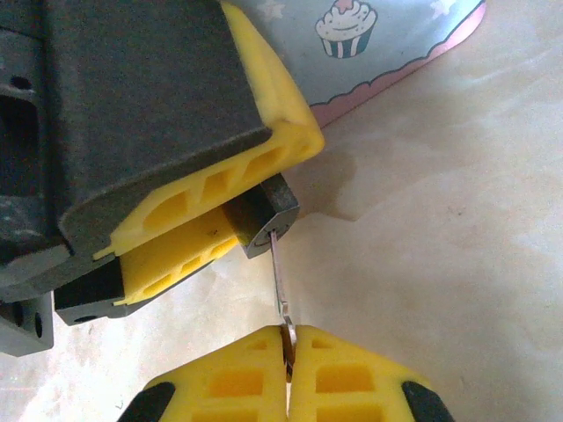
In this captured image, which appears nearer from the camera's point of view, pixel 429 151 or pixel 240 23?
pixel 240 23

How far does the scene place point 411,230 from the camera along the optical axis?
0.316ft

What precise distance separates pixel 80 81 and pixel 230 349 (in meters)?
0.06

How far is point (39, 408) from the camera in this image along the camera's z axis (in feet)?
0.67

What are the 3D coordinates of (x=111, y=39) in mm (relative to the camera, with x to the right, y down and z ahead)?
(-33, -35, 67)

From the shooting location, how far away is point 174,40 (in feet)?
0.24

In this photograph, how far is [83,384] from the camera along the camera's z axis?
18.0 cm

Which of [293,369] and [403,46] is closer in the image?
[293,369]

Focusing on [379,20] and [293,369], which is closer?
[293,369]

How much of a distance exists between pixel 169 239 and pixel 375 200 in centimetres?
6.2

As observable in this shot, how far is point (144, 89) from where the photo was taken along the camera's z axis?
6.6cm

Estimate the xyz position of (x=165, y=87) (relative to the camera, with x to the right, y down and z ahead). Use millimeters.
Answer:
(-23, -25, 68)

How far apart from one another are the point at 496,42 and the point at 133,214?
4.27 inches

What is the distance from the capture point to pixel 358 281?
0.332 ft

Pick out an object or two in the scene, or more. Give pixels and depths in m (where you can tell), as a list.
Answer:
- thin key (279,277)
- small dark grey padlock (266,214): 0.092 m

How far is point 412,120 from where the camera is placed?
4.27 inches

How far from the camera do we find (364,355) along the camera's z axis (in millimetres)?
74

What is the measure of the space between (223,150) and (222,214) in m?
0.04
